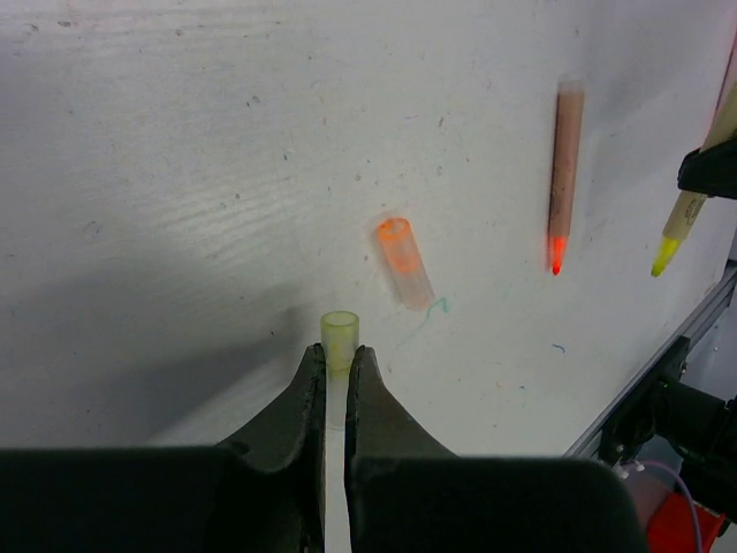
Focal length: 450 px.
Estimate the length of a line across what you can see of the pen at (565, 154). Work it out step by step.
Actual span ≈ 10.6 cm
Edge pixels: (556, 274), (572, 80)
Span in the image = √((572 − 556)² + (274 − 80)²) = 195 px
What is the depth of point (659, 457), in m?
0.646
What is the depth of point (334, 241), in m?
0.158
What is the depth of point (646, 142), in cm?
30.7
